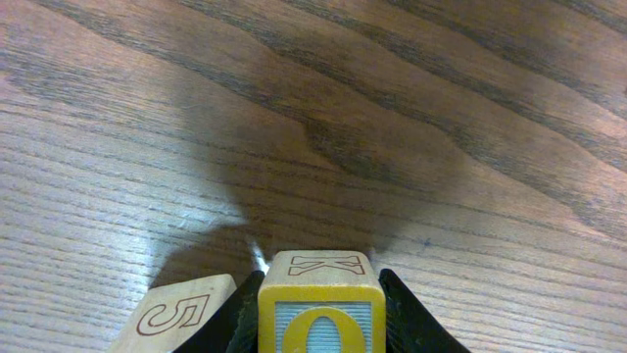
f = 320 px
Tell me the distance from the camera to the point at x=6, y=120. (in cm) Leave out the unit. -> 8.6
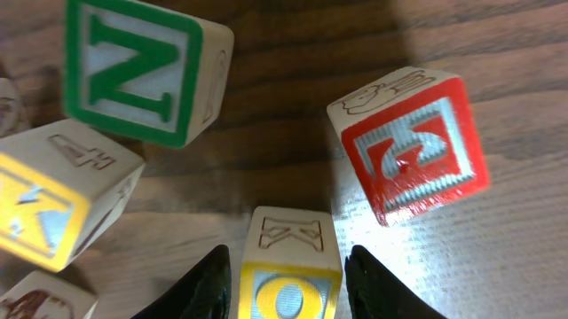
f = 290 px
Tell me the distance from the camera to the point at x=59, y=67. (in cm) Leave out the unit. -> 9.3
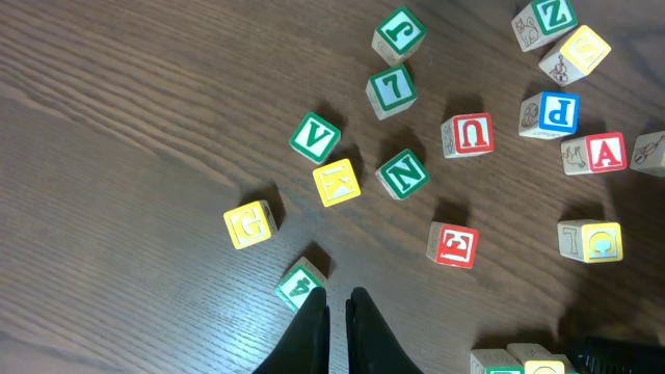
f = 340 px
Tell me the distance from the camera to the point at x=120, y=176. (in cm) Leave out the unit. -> 29.0
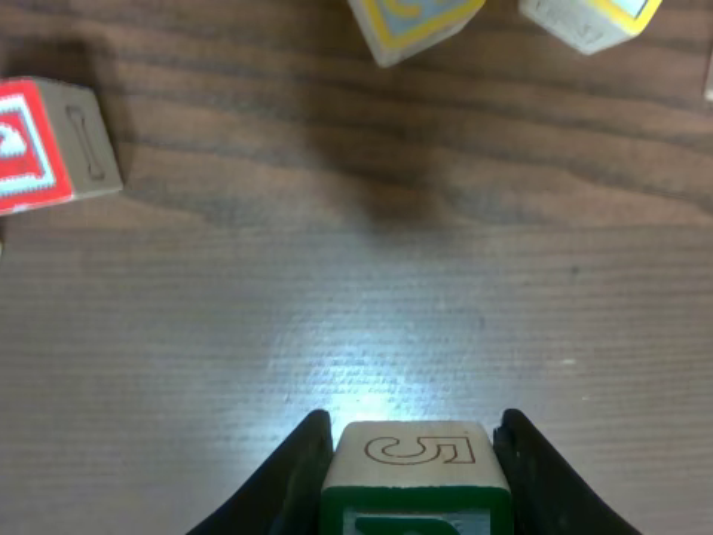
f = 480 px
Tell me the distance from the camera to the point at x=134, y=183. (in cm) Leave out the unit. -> 16.1
